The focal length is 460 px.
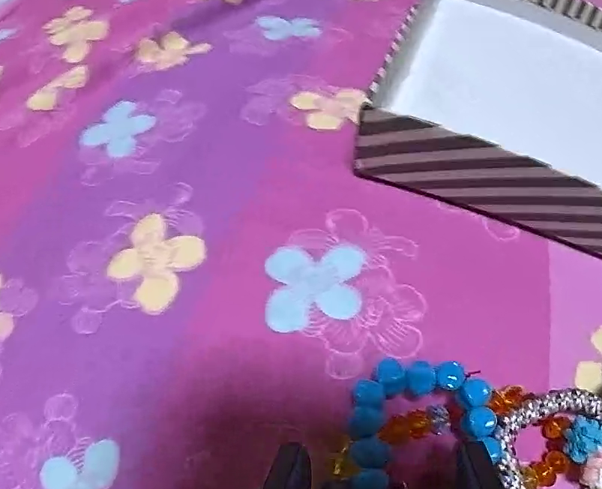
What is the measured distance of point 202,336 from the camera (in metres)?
0.15

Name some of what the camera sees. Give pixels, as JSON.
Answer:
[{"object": "blue bead bracelet", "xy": [385, 478]}, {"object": "orange bead strand", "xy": [423, 426]}, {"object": "silver bangle", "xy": [567, 404]}]

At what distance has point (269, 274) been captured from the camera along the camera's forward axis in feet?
0.55

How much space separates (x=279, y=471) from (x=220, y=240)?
0.10m

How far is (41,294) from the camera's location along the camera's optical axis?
0.543ft

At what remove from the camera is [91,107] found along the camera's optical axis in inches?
9.05

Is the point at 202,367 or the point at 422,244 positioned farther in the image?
the point at 422,244

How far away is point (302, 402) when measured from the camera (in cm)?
14.0

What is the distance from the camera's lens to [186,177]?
0.20 metres

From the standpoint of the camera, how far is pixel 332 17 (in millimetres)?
285

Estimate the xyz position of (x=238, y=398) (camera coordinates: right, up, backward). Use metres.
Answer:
(-0.021, -0.048, -0.141)

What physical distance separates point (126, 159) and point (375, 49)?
15.5 centimetres

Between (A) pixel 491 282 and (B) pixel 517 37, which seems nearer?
(A) pixel 491 282

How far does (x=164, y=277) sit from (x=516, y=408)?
0.430ft

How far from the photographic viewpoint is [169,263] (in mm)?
171

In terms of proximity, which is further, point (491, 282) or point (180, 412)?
point (491, 282)

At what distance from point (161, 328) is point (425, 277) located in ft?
0.32

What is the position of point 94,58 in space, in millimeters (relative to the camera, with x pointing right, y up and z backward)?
(-129, 117, -247)
